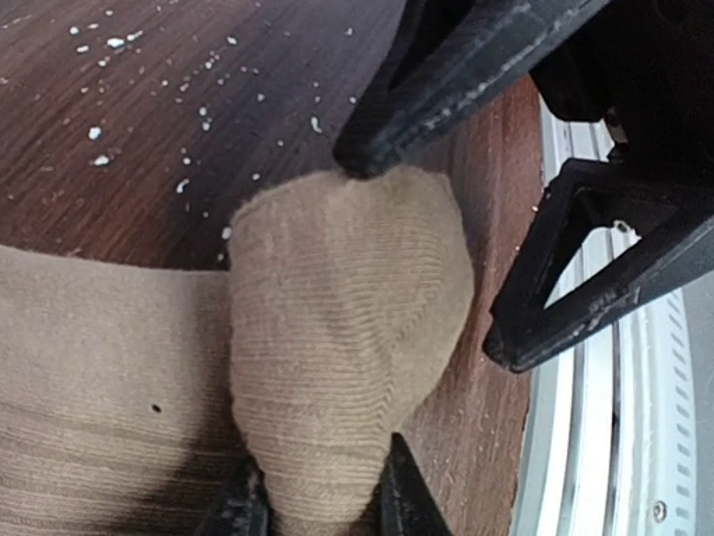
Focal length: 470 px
Q: Viewing this photo on a small screen that starts at the top and scrolls down, which of the ribbed light-tan fabric sock at (44,395) or the tan-brown sock at (354,280) comes into view first?
A: the tan-brown sock
Q: Which side of the ribbed light-tan fabric sock at (44,395) do I nudge, right or left, so it ends up farther from the middle of the image?
A: right
Q: If the gripper moves right in the camera's view, relative to the ribbed light-tan fabric sock at (44,395) is it heading toward it or away from it?
A: away from it
